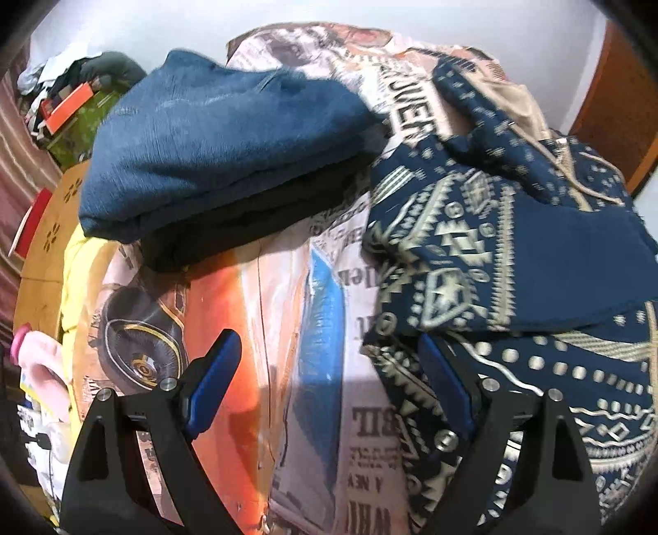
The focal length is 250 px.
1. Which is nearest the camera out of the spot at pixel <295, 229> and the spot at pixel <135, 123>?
spot at pixel <135, 123>
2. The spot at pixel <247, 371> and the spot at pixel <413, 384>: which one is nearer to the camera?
spot at pixel <413, 384>
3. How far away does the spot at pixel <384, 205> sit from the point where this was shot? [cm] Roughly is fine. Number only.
17
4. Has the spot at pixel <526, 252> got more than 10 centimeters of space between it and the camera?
yep
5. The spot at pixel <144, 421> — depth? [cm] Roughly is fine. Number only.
5
